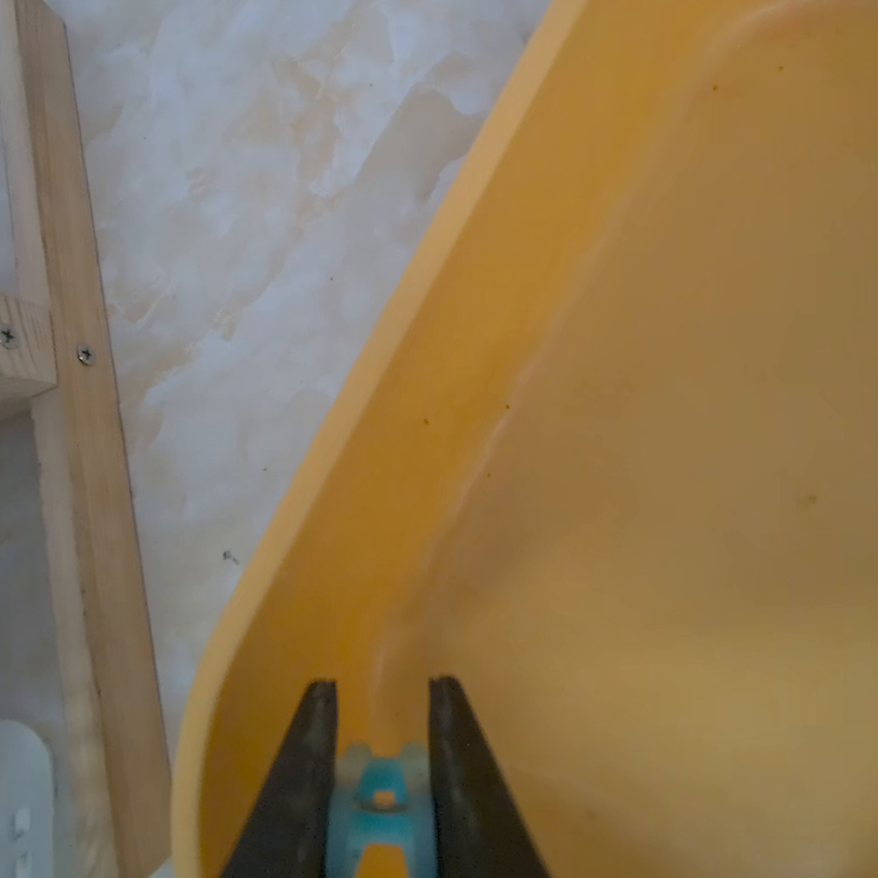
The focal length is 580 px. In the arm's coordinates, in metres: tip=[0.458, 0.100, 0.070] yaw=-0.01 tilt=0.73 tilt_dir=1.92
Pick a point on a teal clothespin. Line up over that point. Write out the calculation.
Teal clothespin: at (384, 820)
Going straight down, the gripper lands at: (385, 723)
Offset right in the image ≈ 0.006 m
Offset up in the image ≈ -0.005 m
Image right, in the arm's axes = (cos(yaw), sin(yaw)) = (cos(-0.01), sin(-0.01)) = (1.000, -0.010)
Image up, in the arm's axes = (-sin(yaw), cos(yaw)) = (0.010, 1.000)
Move = offset right × image right + offset up × image up = 0.006 × (1.000, -0.010) + (-0.005) × (0.010, 1.000) = (0.006, -0.005) m
Target = tip + move = (0.458, 0.100) + (0.006, -0.005) = (0.464, 0.095) m
Distance to move = √(0.006² + (-0.005)²) = 0.008 m
Lined up already (within 0.02 m)? 0.008 < 0.02, so yes
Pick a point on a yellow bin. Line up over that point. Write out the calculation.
Yellow bin: at (828, 433)
Going straight down, the gripper lands at: (385, 723)
Offset right in the image ≈ 0.086 m
Offset up in the image ≈ 0.049 m
Image right, in the arm's axes = (cos(yaw), sin(yaw)) = (cos(-0.01), sin(-0.01)) = (1.000, -0.010)
Image up, in the arm's axes = (-sin(yaw), cos(yaw)) = (0.010, 1.000)
Move = offset right × image right + offset up × image up = 0.086 × (1.000, -0.010) + 0.049 × (0.010, 1.000) = (0.086, 0.048) m
Target = tip + move = (0.458, 0.100) + (0.086, 0.048) = (0.544, 0.148) m
Distance to move = √(0.086² + 0.048²) = 0.098 m
Lined up already (within 0.02 m)? 0.098 ≥ 0.02, so no
